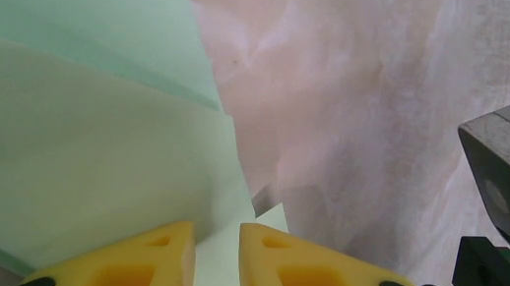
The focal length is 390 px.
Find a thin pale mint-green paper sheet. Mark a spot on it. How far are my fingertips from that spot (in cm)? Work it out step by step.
Where the fingertips would meet: at (217, 239), depth ≈ 9.4 cm
Thin pale mint-green paper sheet: at (44, 158), depth ≈ 7.1 cm
Forward = object depth − fingertip depth = 7.1 − 9.4 = -2.3 cm
Right of the fingertips ≈ -3.2 cm
Down from the fingertips ≈ -2.3 cm
Total distance = √(forward² + right² + down²) = √((-2.3)² + (-3.2)² + (-2.3)²) = 4.6 cm
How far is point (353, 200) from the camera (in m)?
0.150
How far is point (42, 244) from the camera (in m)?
0.072
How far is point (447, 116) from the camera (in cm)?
20.8
